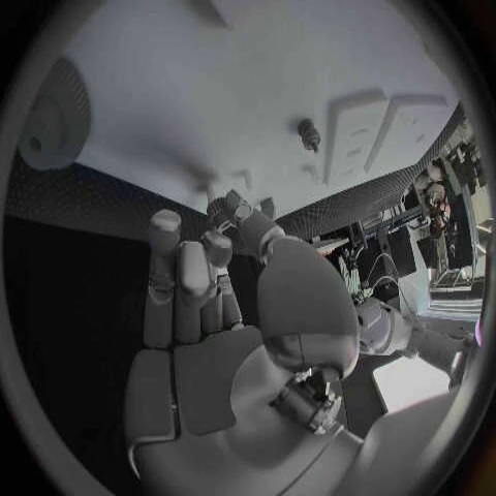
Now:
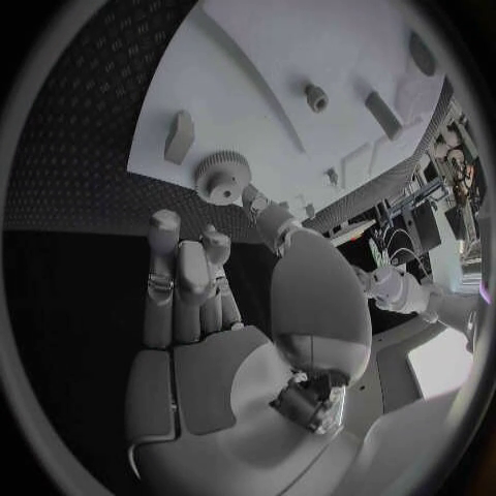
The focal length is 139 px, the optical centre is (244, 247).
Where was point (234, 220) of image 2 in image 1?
[132, 207]
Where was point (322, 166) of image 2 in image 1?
[287, 105]
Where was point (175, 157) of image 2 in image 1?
moved
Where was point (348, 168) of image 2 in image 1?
[341, 133]
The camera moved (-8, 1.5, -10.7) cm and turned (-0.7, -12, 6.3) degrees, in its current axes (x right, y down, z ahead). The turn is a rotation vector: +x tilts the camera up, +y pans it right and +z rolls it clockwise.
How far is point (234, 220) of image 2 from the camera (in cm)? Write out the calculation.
Match in image 1: (132, 207)
Lens distortion: too large to triangulate
Estimated depth ≈ 25.3 cm
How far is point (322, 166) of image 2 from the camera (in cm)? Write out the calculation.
Match in image 1: (287, 105)
Lens distortion: too large to triangulate
Estimated depth ≈ 17.0 cm
